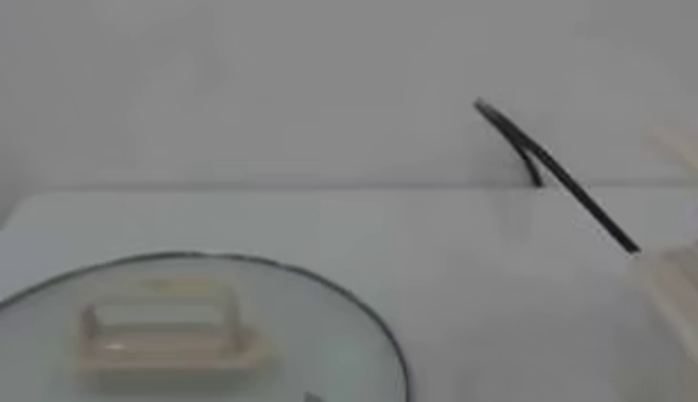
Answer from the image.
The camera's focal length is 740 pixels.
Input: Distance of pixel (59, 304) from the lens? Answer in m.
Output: 0.48m.
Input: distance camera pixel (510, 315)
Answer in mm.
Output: 501mm.
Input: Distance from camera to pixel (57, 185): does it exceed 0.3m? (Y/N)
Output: Y.
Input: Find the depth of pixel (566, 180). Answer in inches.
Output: 20in.
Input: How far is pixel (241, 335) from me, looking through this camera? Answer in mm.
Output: 410mm.
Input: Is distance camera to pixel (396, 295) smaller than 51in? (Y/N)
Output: Y.
